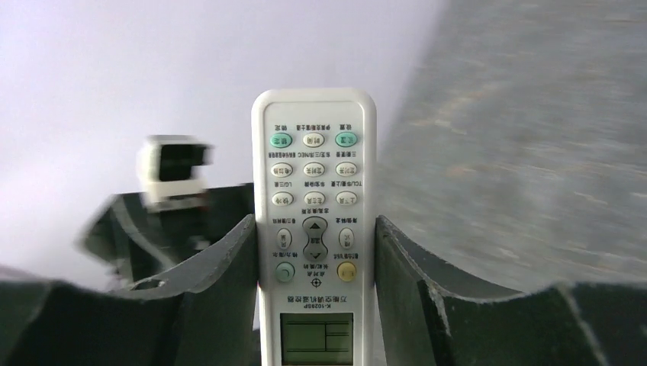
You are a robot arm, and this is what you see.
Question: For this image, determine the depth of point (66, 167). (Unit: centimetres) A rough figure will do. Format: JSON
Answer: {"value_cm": 66}

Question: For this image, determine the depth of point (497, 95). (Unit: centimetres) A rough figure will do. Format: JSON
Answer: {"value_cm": 37}

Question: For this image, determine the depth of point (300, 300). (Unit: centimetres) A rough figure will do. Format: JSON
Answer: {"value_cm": 13}

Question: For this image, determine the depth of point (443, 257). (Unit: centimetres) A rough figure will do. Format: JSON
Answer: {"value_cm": 36}

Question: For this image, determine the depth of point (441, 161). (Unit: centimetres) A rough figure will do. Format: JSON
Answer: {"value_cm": 43}

